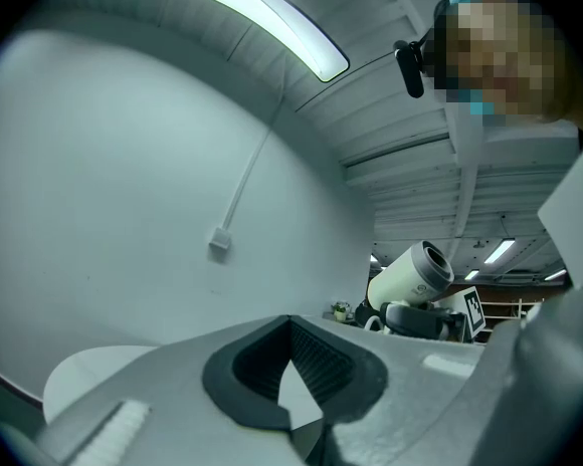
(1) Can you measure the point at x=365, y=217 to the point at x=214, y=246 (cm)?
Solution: 174.5 cm
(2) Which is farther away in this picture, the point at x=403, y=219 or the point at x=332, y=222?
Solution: the point at x=403, y=219
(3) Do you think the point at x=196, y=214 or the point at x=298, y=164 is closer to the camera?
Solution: the point at x=196, y=214
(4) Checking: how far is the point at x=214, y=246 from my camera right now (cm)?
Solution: 64.6 cm
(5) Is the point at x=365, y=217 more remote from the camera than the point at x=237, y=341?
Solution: yes
